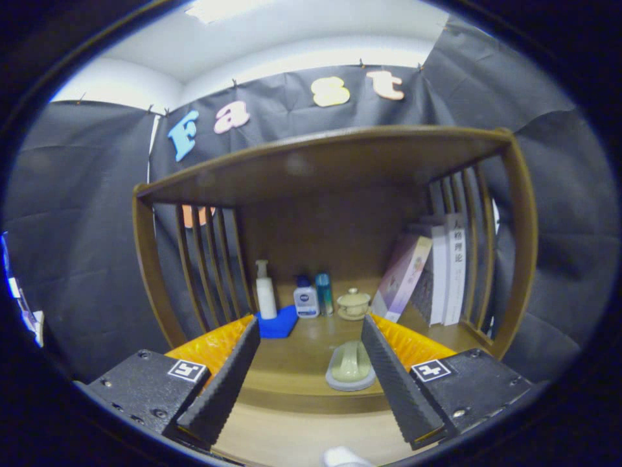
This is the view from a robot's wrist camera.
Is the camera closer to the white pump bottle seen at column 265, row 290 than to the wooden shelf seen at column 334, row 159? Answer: nope
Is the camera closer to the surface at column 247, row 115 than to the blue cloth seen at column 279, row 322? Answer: nope
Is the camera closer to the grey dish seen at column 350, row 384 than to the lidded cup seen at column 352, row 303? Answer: yep
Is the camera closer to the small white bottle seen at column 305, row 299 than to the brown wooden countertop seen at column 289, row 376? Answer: nope
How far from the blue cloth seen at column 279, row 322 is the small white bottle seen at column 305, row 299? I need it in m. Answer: 0.096 m
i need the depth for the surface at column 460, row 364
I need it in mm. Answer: 53 mm
